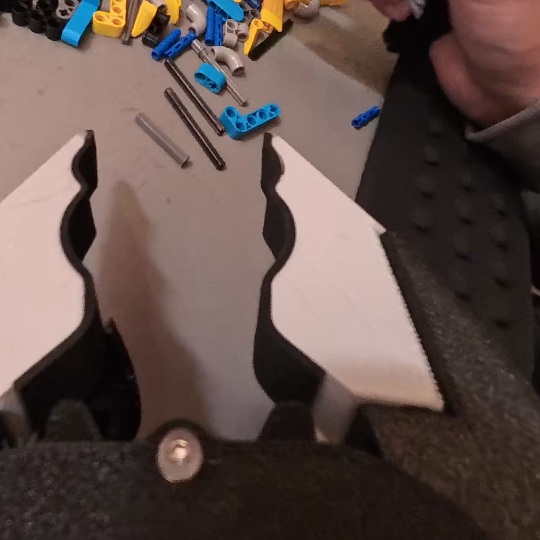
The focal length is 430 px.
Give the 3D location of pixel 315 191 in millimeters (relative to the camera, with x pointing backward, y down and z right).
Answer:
(-106, -20, 10)

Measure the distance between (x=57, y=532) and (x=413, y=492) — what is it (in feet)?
0.129

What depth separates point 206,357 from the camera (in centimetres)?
17.2

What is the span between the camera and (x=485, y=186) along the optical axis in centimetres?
25.0

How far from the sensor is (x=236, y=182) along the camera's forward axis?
0.199 meters

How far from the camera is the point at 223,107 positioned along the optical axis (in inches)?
8.10

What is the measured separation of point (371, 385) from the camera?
73 mm

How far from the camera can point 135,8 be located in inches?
7.43

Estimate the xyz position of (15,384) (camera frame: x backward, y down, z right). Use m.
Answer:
(-0.062, 0.016, -0.037)

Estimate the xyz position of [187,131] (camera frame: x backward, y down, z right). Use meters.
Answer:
(-0.191, -0.067, -0.040)

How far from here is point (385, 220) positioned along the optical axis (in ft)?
0.688

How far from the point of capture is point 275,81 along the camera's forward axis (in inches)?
8.99

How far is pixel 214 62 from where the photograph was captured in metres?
0.205
